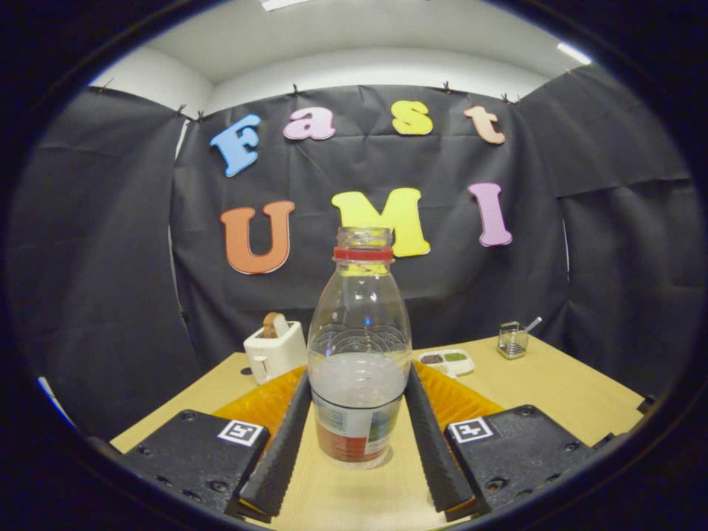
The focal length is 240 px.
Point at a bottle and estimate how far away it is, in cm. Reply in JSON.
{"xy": [360, 327], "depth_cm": 11.1}
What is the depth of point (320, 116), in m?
0.890
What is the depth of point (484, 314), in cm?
88.6
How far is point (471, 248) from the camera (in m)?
0.871
